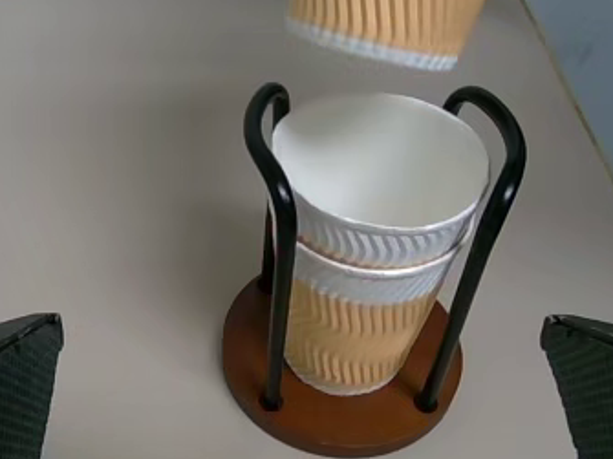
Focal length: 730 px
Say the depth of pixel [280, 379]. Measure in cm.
Maybe 29.4 cm.
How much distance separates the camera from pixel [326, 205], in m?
It's roughly 0.227 m from the lens.
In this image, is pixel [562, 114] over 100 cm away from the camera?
No.
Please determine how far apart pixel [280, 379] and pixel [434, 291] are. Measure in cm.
Just about 7.8 cm.
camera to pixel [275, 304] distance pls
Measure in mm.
Around 241 mm.
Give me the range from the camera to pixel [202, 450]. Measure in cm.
I'd estimate 27.6 cm.
